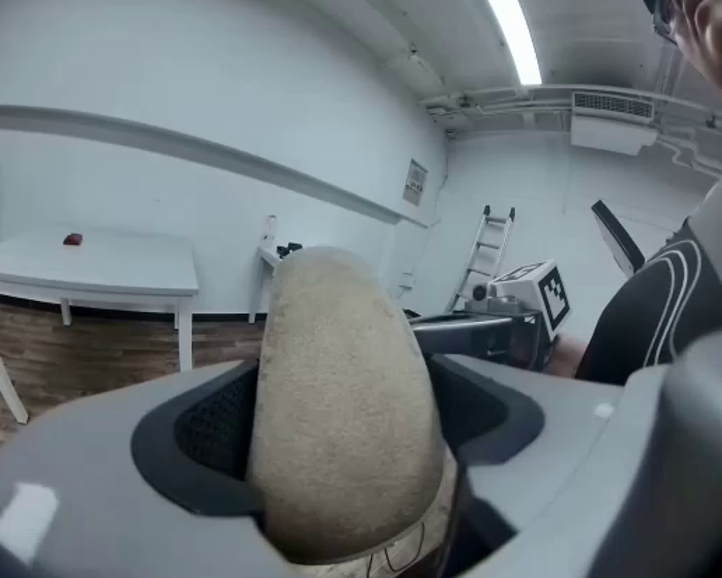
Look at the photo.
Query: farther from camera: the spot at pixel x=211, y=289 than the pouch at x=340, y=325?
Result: yes
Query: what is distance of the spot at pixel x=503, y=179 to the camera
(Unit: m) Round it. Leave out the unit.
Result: 2.35
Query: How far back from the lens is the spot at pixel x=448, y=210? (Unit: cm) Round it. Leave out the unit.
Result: 293
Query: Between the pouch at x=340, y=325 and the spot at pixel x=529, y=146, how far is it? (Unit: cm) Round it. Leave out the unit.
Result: 355
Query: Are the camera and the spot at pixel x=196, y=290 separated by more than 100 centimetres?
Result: no
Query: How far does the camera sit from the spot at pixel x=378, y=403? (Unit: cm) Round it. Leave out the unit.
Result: 7
